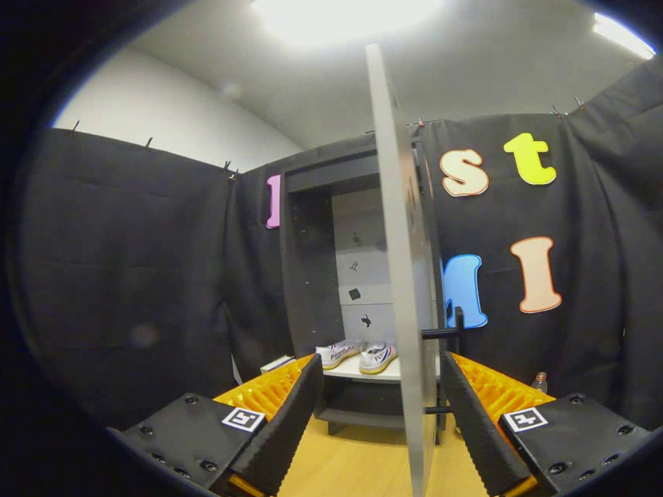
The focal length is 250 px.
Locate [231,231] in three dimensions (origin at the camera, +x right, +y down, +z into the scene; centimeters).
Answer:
(-53.8, -10.6, 126.7)

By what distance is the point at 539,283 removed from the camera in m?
0.64

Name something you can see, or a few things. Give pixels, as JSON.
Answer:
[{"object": "wooden floor", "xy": [352, 471]}, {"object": "cabinet door", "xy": [403, 279]}]

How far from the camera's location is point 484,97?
4.630 feet

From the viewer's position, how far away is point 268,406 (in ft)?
0.28

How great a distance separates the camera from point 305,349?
2.023 ft

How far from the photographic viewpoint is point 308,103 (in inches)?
80.45

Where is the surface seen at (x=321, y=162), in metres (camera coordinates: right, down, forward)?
(-0.036, -0.259, 0.630)

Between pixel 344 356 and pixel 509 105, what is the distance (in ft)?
7.77

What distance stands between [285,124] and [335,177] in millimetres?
2271

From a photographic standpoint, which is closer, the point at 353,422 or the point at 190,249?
the point at 353,422

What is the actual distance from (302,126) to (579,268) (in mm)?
2741

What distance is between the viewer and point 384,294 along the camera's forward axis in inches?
31.24

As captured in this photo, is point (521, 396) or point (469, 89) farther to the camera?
point (469, 89)

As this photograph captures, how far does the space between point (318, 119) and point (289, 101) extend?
410mm

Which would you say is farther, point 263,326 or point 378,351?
point 263,326

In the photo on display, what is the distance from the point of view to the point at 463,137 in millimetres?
846

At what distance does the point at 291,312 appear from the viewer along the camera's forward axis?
61.3 centimetres
